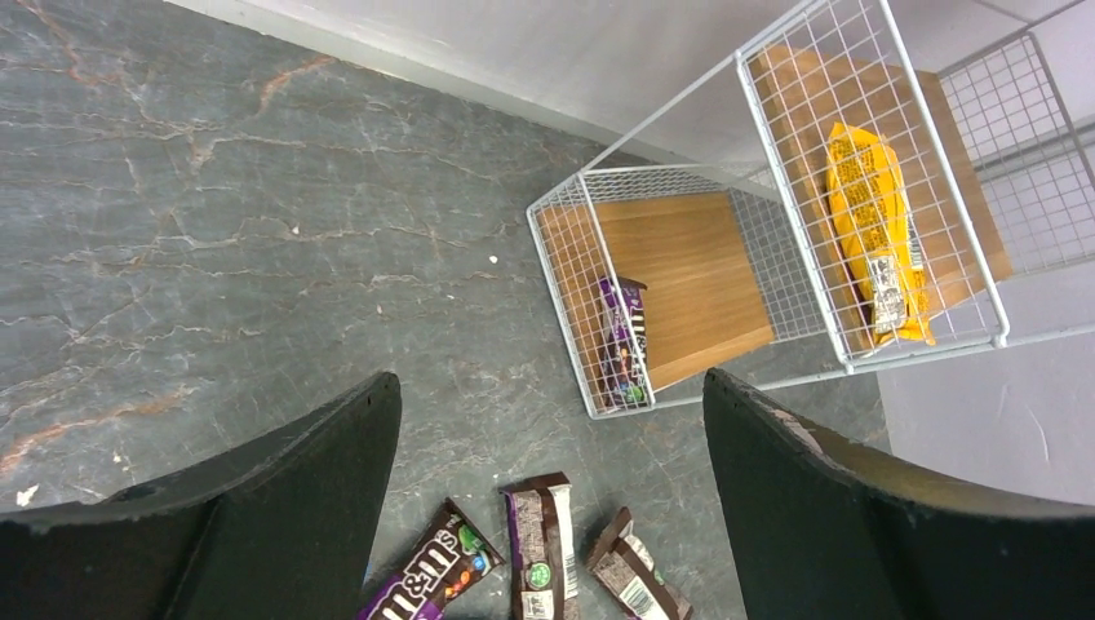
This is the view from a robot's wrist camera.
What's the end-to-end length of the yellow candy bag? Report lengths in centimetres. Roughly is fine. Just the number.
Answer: 12
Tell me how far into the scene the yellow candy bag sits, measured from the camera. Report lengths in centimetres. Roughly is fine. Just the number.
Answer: 29
